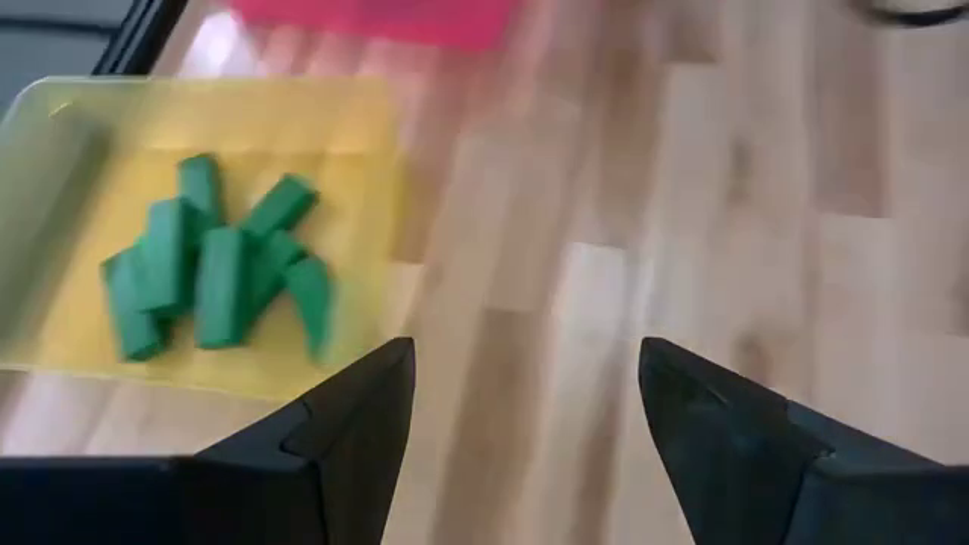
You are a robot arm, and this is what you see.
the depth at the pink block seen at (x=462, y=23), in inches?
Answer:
Around 13.5 inches
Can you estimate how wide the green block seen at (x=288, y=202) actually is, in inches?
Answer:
Around 1.1 inches
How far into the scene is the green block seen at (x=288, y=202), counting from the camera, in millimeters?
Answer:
Around 320 millimeters
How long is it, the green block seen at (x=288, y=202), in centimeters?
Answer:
Around 4.7 centimeters
